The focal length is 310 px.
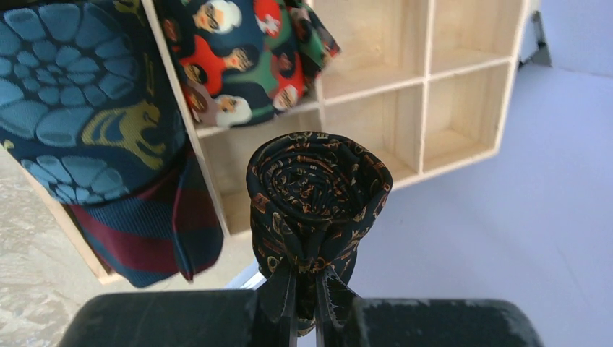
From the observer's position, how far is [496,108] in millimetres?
248

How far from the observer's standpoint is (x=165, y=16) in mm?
136

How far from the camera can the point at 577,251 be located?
210 mm

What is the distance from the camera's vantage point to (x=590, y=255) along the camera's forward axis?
0.205 metres

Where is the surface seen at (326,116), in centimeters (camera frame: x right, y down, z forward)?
(1.1, -4.8, 24.7)

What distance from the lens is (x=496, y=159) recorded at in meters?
0.291

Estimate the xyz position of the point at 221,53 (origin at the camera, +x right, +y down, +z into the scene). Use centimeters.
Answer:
(-3.9, -5.3, 13.4)

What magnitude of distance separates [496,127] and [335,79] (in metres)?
0.141

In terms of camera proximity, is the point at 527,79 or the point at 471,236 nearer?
the point at 471,236

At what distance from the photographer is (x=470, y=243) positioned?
256 mm

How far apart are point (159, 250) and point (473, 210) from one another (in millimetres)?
247

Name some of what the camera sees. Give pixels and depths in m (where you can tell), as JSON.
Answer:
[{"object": "wooden divided box", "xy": [425, 79], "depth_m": 0.208}, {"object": "face-print tie", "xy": [232, 58]}, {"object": "rolled tie", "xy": [318, 194]}, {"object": "navy-red striped tie", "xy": [144, 231]}, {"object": "blue-patterned tie", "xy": [73, 94]}]

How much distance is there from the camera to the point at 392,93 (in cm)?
24.7

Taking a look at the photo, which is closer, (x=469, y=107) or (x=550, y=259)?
(x=550, y=259)

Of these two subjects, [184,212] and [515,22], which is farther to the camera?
[515,22]

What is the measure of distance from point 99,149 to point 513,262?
266 millimetres

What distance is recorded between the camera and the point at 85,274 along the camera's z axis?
0.242 meters
